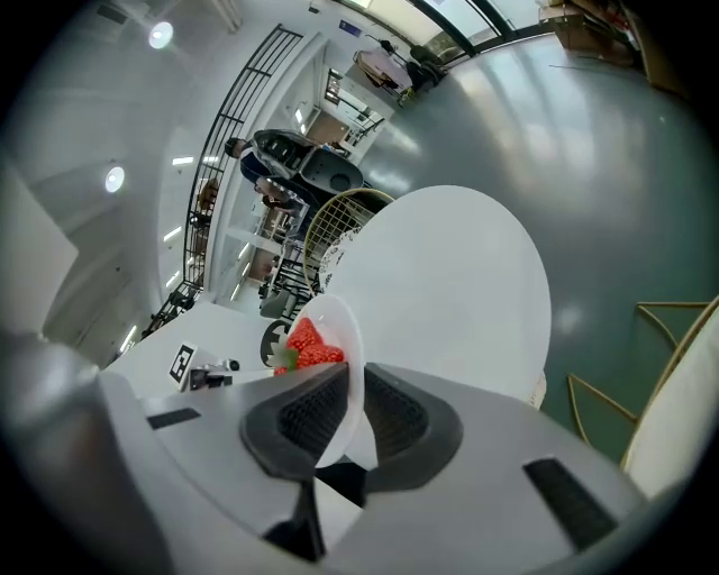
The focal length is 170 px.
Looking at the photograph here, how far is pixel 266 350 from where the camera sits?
185.4 centimetres

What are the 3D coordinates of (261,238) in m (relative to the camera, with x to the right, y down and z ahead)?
(-2.749, -1.274, 4.326)

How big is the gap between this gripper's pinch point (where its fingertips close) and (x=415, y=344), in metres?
0.135

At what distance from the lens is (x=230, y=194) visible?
344.0 cm

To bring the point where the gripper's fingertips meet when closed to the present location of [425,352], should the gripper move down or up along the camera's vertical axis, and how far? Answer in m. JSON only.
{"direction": "down", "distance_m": 0.031}

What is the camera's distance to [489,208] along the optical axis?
0.173 meters

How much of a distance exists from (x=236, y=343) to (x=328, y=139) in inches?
305.39

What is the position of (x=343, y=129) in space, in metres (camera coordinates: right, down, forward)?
(-0.646, -6.424, 5.621)

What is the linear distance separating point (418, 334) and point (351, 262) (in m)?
0.294

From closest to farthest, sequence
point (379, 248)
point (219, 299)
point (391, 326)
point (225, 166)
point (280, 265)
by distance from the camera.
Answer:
point (391, 326) < point (379, 248) < point (280, 265) < point (225, 166) < point (219, 299)

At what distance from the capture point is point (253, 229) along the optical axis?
4.855 m

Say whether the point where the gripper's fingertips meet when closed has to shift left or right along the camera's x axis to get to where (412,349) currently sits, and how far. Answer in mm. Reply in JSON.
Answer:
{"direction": "right", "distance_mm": 78}

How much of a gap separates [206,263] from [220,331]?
3044 mm

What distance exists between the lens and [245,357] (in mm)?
2524

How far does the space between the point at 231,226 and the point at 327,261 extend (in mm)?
4957

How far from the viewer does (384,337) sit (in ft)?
0.863

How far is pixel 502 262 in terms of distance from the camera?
14.6cm

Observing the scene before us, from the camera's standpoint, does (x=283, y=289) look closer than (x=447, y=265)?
No

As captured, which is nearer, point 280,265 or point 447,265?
point 447,265

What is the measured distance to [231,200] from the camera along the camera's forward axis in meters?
3.527

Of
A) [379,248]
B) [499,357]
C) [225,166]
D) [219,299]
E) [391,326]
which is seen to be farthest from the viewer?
[219,299]

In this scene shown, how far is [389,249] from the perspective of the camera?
1.089 feet

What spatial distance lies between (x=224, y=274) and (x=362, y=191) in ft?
23.548

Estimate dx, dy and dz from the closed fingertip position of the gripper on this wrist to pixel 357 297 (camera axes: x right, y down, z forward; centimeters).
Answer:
(0.5, -2.3, 26.9)

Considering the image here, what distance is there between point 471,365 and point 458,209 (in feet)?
0.676

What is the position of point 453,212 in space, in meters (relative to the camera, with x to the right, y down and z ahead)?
(0.140, -0.105, 0.222)

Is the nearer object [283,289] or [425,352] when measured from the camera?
[425,352]
